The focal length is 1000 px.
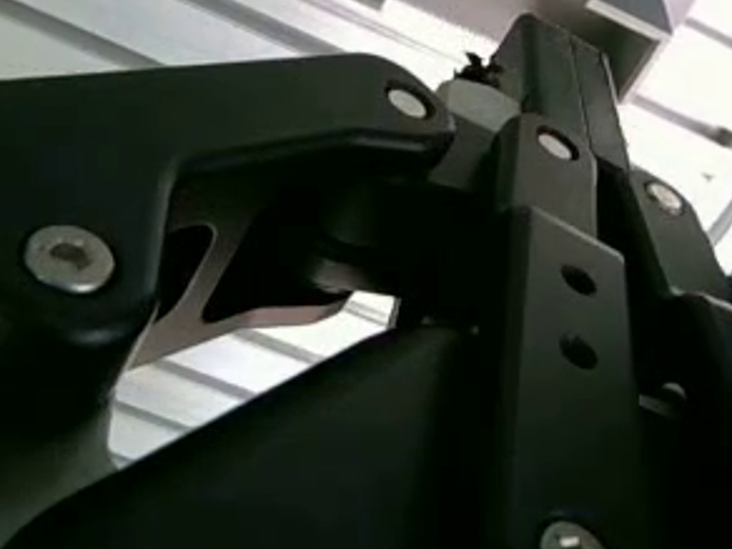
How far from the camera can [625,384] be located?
82 millimetres

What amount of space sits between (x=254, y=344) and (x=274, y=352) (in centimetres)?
1.0

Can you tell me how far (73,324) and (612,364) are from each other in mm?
43

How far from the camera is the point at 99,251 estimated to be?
7.8 cm

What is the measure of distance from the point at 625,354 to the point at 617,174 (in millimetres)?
43

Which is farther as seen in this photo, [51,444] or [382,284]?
[382,284]

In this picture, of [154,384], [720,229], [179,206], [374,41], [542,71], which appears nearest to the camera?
[179,206]

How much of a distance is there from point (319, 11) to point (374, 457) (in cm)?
33.2

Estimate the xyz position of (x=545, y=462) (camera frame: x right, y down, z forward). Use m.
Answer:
(0.013, 0.013, 0.071)

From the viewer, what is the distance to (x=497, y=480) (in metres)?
0.07

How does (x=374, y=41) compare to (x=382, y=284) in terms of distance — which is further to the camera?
(x=374, y=41)

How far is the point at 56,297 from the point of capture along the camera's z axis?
2.88 inches

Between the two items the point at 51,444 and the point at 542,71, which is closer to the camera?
the point at 51,444

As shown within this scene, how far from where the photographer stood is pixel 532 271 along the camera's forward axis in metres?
0.09

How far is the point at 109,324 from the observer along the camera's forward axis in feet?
0.24

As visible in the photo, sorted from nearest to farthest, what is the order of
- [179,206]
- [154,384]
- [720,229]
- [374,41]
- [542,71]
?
[179,206]
[542,71]
[374,41]
[720,229]
[154,384]

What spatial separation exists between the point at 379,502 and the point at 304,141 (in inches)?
1.57

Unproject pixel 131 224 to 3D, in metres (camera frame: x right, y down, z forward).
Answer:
(-0.018, -0.004, 0.081)

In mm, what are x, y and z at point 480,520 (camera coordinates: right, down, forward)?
(8, 16, 67)

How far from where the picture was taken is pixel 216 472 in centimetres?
6.9

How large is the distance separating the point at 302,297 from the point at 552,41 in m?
0.07

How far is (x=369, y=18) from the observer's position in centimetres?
38.5

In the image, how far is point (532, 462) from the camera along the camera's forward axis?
7.1cm
